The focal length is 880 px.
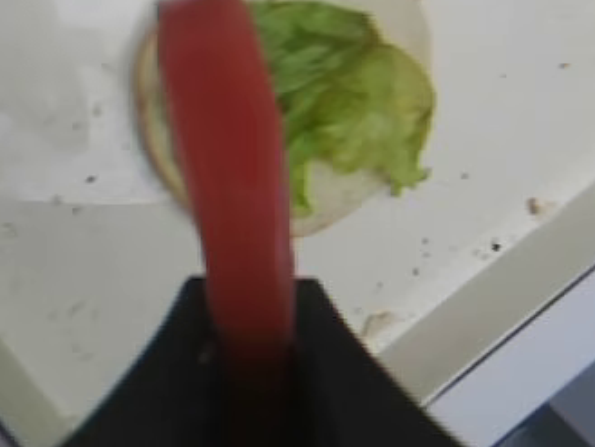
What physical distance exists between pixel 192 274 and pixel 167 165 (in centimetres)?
4.7

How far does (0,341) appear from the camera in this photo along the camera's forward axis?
0.855 ft

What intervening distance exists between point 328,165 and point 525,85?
87 millimetres

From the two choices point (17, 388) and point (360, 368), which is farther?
point (17, 388)

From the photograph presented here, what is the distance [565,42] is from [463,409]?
14.1 cm

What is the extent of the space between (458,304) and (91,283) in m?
0.131

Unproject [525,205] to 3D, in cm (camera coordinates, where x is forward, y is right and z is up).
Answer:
(32.6, 8.2, 0.7)

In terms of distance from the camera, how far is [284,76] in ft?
0.792

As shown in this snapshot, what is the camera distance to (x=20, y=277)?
0.258 metres

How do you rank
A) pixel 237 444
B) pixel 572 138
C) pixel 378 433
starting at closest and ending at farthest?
pixel 378 433 → pixel 237 444 → pixel 572 138

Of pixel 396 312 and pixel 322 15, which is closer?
pixel 322 15

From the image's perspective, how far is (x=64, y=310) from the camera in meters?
0.267

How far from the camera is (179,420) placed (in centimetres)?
8.3

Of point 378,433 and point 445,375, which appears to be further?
point 445,375

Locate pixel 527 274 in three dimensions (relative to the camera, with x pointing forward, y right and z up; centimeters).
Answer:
(32.0, 8.0, -1.7)

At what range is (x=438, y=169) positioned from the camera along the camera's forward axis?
12.02 inches

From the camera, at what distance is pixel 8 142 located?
244mm

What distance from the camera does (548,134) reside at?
1.049ft

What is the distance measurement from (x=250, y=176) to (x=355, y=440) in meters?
0.032

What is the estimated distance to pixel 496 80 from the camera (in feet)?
0.996

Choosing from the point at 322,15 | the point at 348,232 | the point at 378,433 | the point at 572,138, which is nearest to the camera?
the point at 378,433

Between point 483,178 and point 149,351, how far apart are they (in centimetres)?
23.4

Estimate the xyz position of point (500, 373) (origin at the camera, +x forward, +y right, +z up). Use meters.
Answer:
(0.348, 0.076, -0.056)
